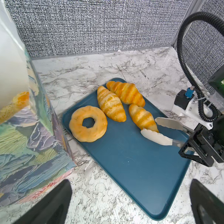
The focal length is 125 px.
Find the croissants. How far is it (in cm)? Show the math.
Pixel: (111, 104)
Edges: (97, 89), (125, 120)
Size in pixels = sqrt((125 - 97)^2 + (120 - 89)^2) = 42 px
True size: about 13.6 cm
Distance from the camera = focal length * true size / size in pixels = 125 * 13.6 / 42 = 40.5 cm
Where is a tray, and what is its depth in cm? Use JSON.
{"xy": [129, 164], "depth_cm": 35.2}
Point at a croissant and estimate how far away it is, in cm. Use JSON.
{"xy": [142, 118], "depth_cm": 39.0}
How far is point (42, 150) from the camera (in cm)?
15.3
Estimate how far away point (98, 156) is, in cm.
34.3
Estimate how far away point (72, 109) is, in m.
0.389
